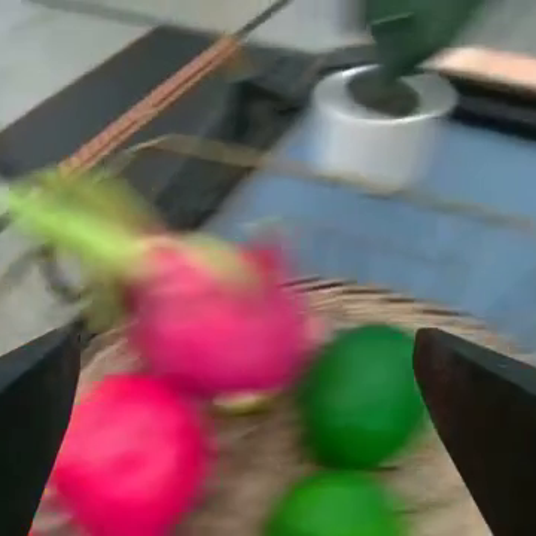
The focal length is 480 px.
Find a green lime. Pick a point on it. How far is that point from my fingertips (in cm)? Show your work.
Where the fingertips would meet: at (248, 357), depth ≈ 11.0 cm
Green lime: at (359, 396), depth ≈ 23.1 cm
Ahead = object depth − fingertip depth = 23.1 − 11.0 = 12.1 cm
Right of the fingertips ≈ 6.5 cm
Down from the fingertips ≈ 4.0 cm
Distance = √(ahead² + right² + down²) = √(12.1² + 6.5² + 4.0²) = 14.3 cm
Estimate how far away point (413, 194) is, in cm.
42.1
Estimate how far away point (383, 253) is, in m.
0.38
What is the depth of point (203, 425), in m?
0.23
